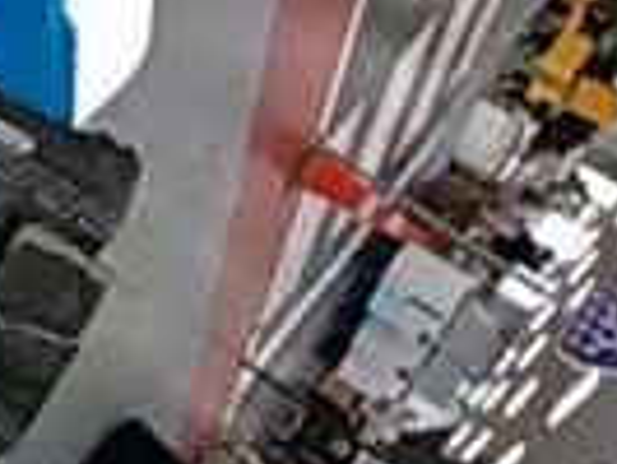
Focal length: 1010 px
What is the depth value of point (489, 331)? Roughly 29.5 ft
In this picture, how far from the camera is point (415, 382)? Roughly 28.8 ft
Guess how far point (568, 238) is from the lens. Roughly 31.7 ft
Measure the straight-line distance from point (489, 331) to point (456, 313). Roughly 1.7 ft
